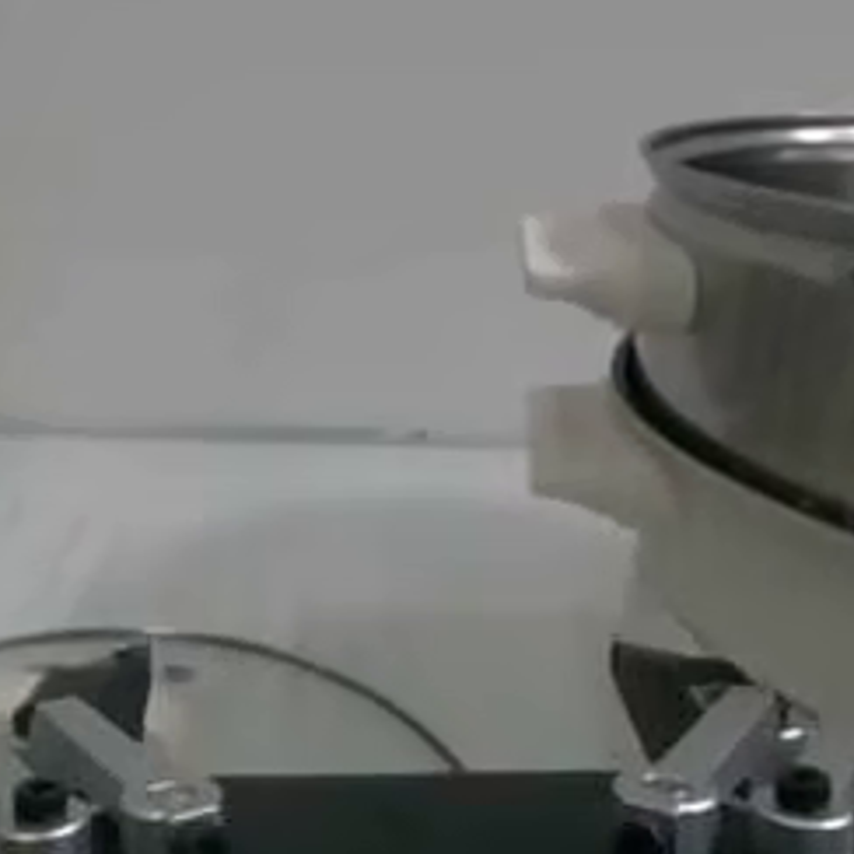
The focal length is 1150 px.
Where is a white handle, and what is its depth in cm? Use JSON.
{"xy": [600, 257], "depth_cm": 32.1}
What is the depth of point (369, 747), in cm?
42.4
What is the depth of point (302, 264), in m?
0.687
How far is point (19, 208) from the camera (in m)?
0.685
